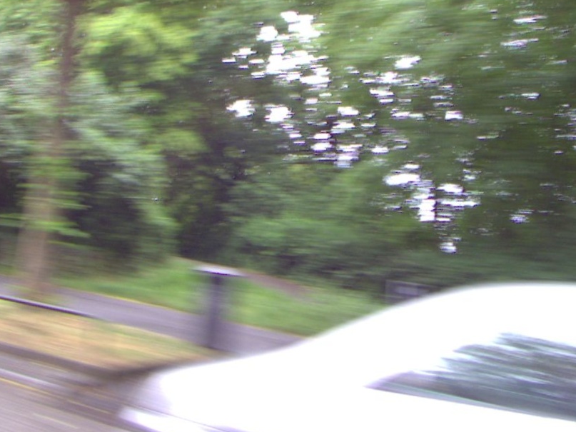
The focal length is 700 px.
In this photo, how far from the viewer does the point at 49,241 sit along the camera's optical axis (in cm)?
924

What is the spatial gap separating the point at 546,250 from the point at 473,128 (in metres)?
2.85

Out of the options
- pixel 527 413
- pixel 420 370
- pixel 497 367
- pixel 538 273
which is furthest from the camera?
pixel 538 273

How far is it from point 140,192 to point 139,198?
167mm

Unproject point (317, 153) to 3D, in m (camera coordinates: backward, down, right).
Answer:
(-27.83, -2.34, 1.10)

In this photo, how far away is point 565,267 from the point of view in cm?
1417

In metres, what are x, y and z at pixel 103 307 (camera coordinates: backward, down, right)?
(-12.66, 1.61, -3.38)

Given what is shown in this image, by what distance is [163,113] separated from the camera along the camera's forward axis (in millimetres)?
22168

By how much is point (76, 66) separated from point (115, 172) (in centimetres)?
717

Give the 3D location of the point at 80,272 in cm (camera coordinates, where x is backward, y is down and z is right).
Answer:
(-1568, 123, -472)

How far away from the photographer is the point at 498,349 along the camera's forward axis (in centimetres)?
309

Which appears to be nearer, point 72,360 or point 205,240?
point 72,360

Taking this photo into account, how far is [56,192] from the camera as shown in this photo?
363 inches

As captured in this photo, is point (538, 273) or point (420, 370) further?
point (538, 273)

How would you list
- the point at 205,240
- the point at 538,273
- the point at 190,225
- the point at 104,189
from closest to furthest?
the point at 538,273 < the point at 104,189 < the point at 205,240 < the point at 190,225

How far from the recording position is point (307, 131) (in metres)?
27.0

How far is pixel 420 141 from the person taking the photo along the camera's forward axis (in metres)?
16.8

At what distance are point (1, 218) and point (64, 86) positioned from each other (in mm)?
9167

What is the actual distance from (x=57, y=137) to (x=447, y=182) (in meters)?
8.58

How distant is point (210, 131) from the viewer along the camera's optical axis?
26.0 metres

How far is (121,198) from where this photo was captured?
54.0ft

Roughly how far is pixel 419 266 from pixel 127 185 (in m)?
6.94

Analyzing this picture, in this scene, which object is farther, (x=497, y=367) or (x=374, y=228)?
(x=374, y=228)
